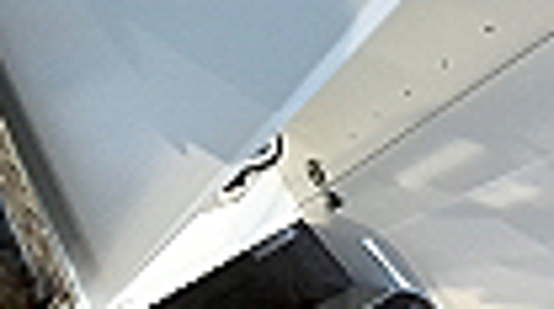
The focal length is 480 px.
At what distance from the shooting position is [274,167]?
0.910m

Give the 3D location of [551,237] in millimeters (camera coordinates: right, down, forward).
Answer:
(321, 97, 581)

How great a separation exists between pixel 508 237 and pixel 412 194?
13.1 centimetres

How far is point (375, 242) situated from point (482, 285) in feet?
0.561

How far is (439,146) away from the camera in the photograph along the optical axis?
615 millimetres

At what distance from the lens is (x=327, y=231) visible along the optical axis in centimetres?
88.3

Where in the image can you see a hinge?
(269, 157)

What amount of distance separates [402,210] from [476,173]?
0.151 m

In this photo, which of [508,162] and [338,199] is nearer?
[508,162]

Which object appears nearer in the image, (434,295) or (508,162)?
(508,162)

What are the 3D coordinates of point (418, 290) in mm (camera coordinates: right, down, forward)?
(228, 220, 795)

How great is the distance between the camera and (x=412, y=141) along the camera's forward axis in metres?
0.641

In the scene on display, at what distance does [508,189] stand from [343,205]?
288 mm

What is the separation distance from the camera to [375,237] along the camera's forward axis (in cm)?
79.9

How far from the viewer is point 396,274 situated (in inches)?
31.79

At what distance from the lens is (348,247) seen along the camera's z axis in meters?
0.863

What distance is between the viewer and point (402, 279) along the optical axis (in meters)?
0.804
